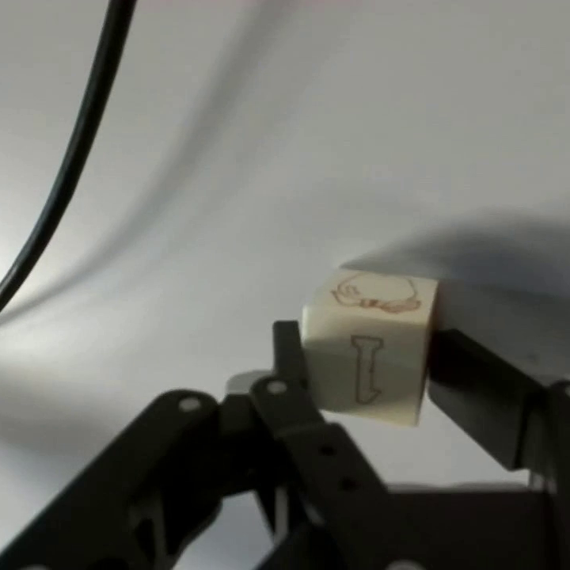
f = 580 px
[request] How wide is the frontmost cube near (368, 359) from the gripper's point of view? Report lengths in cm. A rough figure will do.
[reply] Roughly 3cm
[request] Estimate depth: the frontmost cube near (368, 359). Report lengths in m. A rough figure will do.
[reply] Roughly 0.14m
